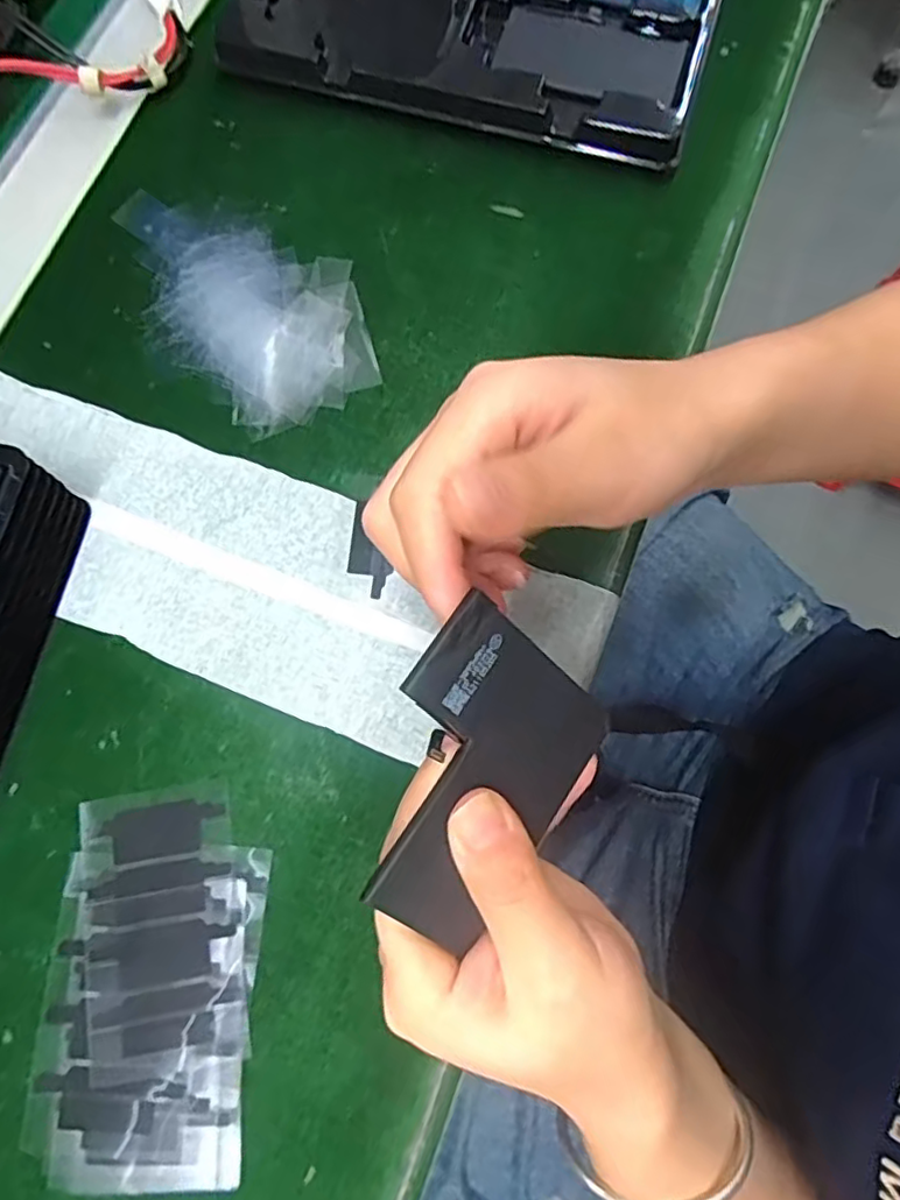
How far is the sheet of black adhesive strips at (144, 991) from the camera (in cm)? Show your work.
Edge pixels: (168, 790), (126, 1195)
True size ≈ 14.5 cm
Apparent size = √((168 - 126)² + (1195 - 790)²) = 407 px
Focal length ≈ 690 px
Distance = focal length × true size / apparent size = 690 × 14.5 / 407 = 24.6 cm
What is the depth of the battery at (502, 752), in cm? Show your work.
Edge pixels: (541, 649), (374, 909)
True size ≈ 8.1 cm
Apparent size = √((541 - 374)² + (909 - 649)²) = 309 px
Distance = focal length × true size / apparent size = 690 × 8.1 / 309 = 18.1 cm
